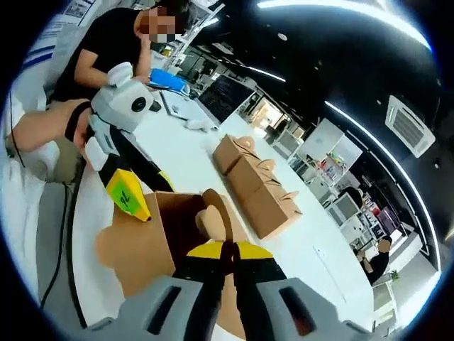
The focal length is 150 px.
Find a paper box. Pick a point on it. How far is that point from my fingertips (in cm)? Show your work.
Where the fingertips would meet: at (242, 232), depth ≈ 12.8 cm
Paper box: at (270, 209), depth ≈ 29.5 cm
Ahead = object depth - fingertip depth = 29.5 - 12.8 = 16.7 cm
Right of the fingertips ≈ 7.3 cm
Down from the fingertips ≈ 2.2 cm
Total distance = sqrt(ahead^2 + right^2 + down^2) = sqrt(16.7^2 + 7.3^2 + 2.2^2) = 18.4 cm
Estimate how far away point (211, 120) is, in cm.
69.6
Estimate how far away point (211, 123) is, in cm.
64.9
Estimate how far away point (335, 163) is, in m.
3.138
